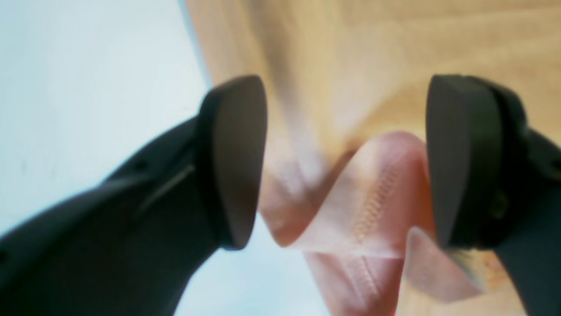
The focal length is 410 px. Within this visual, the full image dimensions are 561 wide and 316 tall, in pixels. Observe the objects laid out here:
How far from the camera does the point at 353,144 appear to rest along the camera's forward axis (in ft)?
0.511

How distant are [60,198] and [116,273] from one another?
0.098 meters

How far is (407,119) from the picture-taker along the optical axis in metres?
0.156

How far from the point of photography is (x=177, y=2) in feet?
0.522

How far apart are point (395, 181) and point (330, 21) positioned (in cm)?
6.8

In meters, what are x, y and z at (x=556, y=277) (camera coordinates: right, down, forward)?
(0.050, 0.022, 0.068)

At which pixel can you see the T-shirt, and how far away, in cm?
[379, 190], 14.1 cm

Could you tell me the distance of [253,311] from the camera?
0.155 metres

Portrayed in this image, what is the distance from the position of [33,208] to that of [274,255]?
84 mm

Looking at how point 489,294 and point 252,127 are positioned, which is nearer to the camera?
point 252,127

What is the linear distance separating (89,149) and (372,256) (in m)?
0.108

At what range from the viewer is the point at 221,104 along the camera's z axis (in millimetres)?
90

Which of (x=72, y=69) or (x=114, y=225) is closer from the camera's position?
(x=114, y=225)

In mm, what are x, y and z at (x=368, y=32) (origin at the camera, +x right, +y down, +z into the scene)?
(35, -51, 157)

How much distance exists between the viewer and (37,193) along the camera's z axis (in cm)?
15.9

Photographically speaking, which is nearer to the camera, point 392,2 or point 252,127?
point 252,127

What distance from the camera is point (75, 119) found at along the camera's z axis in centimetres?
15.9

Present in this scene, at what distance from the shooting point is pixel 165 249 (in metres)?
0.083
